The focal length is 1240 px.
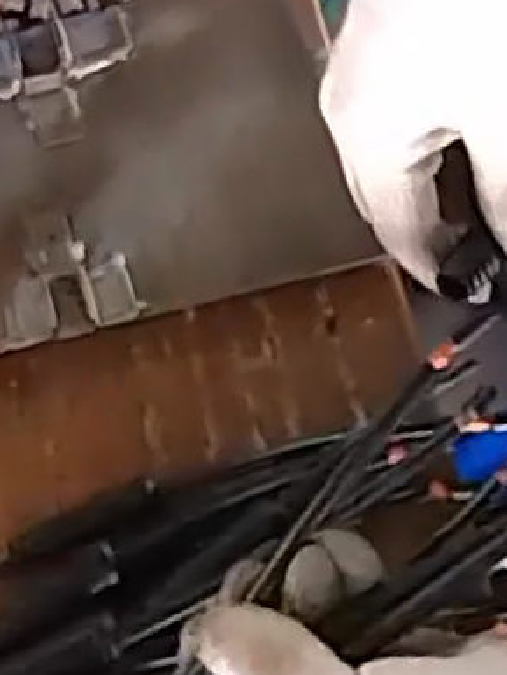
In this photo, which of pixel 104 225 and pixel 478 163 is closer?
pixel 478 163

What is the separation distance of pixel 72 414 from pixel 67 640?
12.2 cm

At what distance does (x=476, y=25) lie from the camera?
44.2cm

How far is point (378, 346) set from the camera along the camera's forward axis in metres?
0.634

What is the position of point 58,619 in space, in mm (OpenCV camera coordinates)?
(-84, 121, 537)

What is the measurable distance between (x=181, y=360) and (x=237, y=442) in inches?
1.99

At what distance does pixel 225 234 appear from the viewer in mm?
624

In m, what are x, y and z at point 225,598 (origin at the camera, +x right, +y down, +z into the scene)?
(-0.011, 0.093, 0.453)

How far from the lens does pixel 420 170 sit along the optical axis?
467 mm

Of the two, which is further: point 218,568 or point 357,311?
point 357,311

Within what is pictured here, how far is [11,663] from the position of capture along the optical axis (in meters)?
0.524

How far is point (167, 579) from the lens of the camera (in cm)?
54.4

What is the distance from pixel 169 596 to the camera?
53.7 cm

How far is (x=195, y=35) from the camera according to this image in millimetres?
655

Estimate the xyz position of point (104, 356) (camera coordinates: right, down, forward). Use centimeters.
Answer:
(-7.4, 1.0, 61.5)

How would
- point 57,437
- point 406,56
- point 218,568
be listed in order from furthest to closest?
point 57,437
point 218,568
point 406,56

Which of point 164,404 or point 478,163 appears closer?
point 478,163

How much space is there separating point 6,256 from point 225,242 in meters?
0.110

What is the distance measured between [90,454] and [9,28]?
0.238 meters

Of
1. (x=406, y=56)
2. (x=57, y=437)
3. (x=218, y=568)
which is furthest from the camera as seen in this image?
(x=57, y=437)

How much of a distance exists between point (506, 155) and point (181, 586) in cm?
22.7

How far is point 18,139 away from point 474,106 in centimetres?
26.7

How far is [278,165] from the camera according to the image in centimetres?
63.3
